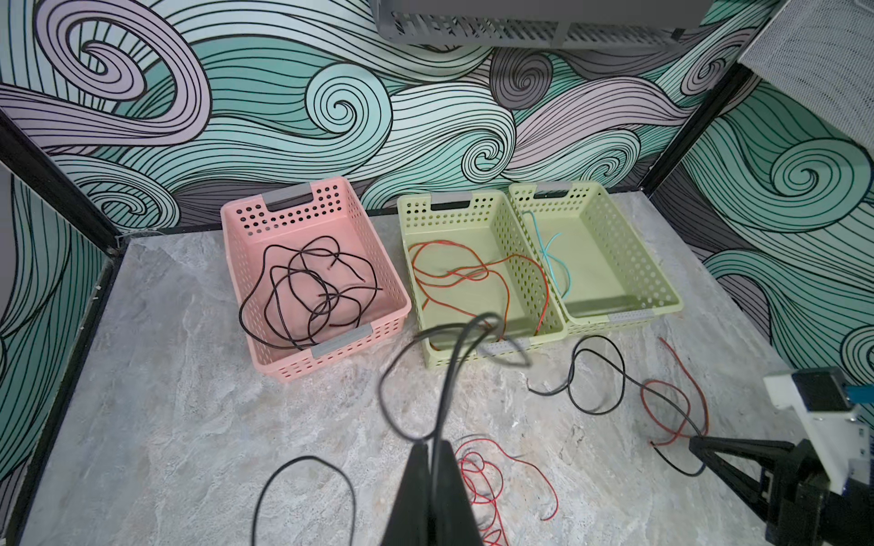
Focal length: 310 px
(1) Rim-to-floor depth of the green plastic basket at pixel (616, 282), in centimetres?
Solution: 8.0
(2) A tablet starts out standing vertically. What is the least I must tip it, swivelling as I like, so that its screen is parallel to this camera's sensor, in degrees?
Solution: 53
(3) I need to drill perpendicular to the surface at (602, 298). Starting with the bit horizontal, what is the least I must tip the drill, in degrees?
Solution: 88
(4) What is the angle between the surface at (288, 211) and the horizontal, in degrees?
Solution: 81
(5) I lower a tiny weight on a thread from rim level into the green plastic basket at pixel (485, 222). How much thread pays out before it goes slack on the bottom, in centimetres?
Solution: 7.8
